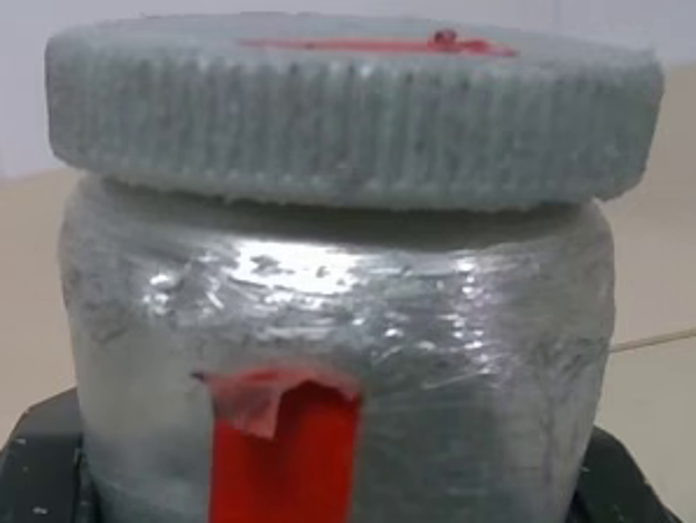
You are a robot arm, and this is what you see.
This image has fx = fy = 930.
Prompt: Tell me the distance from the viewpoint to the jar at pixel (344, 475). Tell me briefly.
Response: Estimated at 0.059 meters.

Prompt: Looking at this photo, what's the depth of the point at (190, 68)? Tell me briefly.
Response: Roughly 0.057 meters.

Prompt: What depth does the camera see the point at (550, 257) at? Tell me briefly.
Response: Somewhere near 0.064 meters.

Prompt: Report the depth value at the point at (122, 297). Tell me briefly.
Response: About 0.062 meters.

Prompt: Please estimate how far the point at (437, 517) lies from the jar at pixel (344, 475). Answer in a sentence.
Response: They're about 0.008 meters apart.

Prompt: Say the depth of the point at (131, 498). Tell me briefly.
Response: About 0.064 meters from the camera.

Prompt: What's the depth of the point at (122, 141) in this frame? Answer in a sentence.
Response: It's 0.060 meters away.

